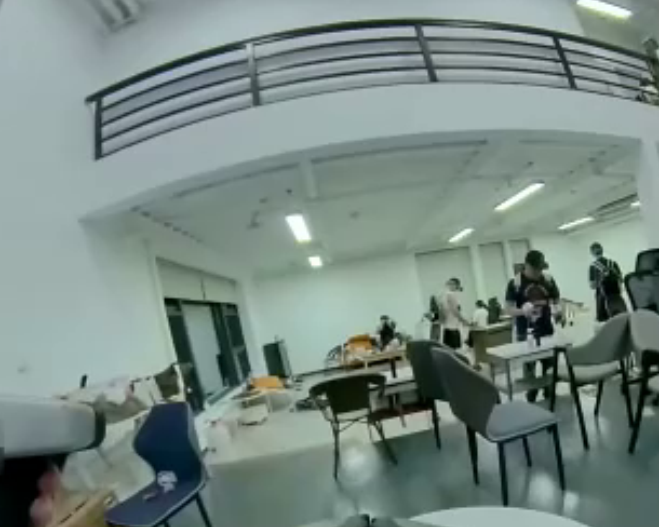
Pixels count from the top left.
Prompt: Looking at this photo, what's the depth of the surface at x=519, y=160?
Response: 407.6 cm

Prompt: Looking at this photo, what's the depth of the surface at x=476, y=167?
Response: 397.7 cm

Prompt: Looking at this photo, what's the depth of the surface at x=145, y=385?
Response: 207.6 cm

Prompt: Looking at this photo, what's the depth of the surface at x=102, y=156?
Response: 302.6 cm

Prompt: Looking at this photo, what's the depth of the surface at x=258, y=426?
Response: 432.7 cm

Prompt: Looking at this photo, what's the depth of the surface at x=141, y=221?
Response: 383.4 cm

